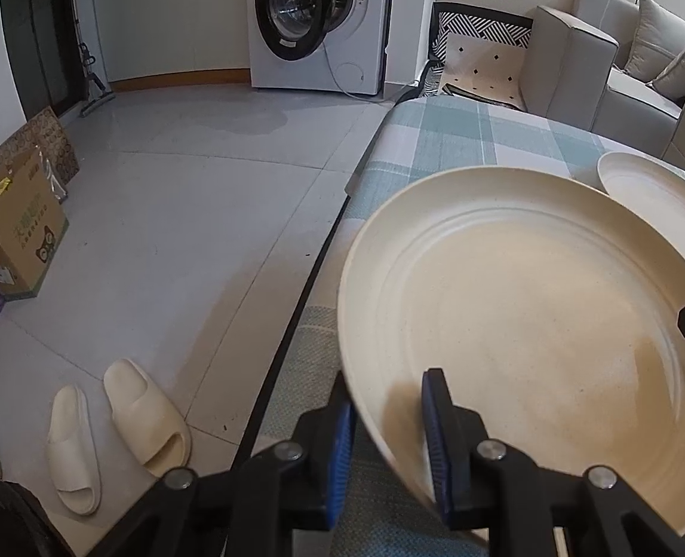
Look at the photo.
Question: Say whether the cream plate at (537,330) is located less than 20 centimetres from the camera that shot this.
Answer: Yes

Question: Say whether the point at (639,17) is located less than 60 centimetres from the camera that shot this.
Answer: No

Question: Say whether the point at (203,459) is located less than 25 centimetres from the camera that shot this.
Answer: No

